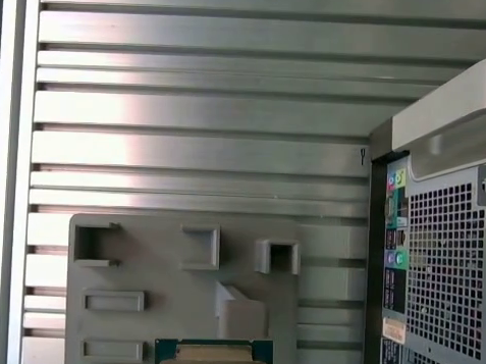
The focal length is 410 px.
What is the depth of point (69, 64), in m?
0.396
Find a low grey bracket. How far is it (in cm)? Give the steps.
Location: (275, 255)
Edge pixels: (254, 255), (299, 257)
Size in the image = sqrt((299 - 254)**2 + (257 - 255)**2) = 45 px
Real size ~ 4.1 cm
Depth = focal length * real size / size in the image = 410 * 4.1 / 45 = 37.4 cm
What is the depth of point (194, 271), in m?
0.382
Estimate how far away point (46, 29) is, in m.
0.397
